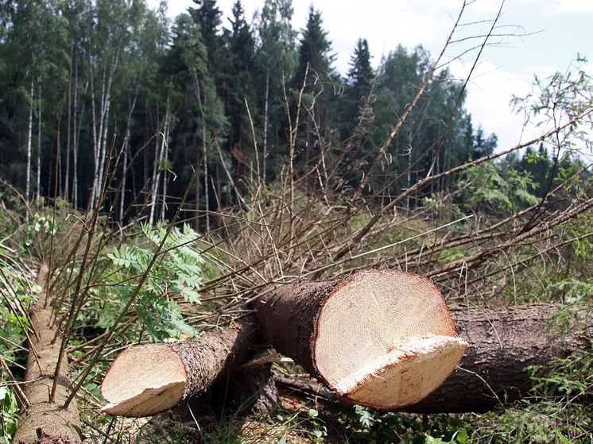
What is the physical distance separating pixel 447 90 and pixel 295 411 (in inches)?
1282

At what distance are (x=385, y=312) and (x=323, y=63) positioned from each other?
24600 millimetres

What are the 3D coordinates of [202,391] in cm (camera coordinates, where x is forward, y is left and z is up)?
(208, 43, -78)

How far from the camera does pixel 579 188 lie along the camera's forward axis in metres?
3.26

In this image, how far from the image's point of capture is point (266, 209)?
4117 mm

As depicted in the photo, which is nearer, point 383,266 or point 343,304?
point 343,304

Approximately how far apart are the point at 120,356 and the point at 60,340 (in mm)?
1003

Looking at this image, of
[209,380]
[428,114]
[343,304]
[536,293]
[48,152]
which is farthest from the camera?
[428,114]

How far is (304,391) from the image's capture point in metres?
2.89

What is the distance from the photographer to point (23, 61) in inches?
688

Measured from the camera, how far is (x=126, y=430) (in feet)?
6.96

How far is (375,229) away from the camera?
149 inches

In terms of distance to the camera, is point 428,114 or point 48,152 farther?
point 428,114

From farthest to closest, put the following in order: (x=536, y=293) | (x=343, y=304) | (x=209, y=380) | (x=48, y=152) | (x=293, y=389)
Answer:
(x=48, y=152) > (x=536, y=293) > (x=293, y=389) > (x=209, y=380) > (x=343, y=304)

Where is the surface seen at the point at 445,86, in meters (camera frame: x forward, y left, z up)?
(31.58, -10.38, 9.41)

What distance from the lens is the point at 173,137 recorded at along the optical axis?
73.4 feet

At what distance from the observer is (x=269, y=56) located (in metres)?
23.2

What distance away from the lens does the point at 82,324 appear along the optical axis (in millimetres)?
3016

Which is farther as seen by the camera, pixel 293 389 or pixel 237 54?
pixel 237 54

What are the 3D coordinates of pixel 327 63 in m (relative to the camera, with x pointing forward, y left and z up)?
(24.73, -1.71, 8.67)

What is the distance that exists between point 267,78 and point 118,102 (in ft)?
24.2

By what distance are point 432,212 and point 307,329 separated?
5125 millimetres

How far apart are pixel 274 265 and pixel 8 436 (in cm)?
184
